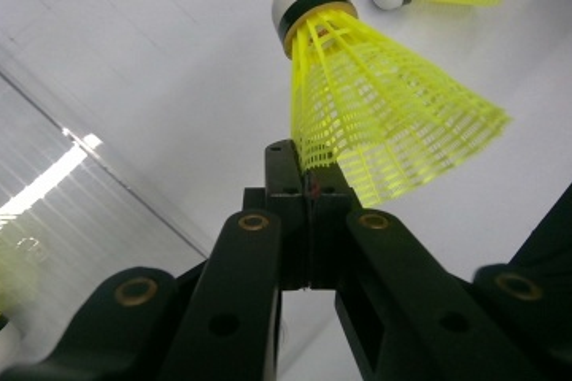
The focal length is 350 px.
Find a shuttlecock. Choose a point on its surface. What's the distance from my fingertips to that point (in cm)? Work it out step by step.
Where the fingertips would meet: at (291, 175), depth ≈ 10.8 cm
Shuttlecock: at (386, 119), depth ≈ 9.5 cm
Ahead = object depth − fingertip depth = 9.5 − 10.8 = -1.3 cm
Right of the fingertips ≈ 2.6 cm
Down from the fingertips ≈ -1.5 cm
Total distance = √(ahead² + right² + down²) = √((-1.3)² + 2.6² + (-1.5)²) = 3.3 cm
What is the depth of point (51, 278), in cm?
20.8
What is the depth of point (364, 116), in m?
0.09
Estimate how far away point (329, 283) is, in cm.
9.0
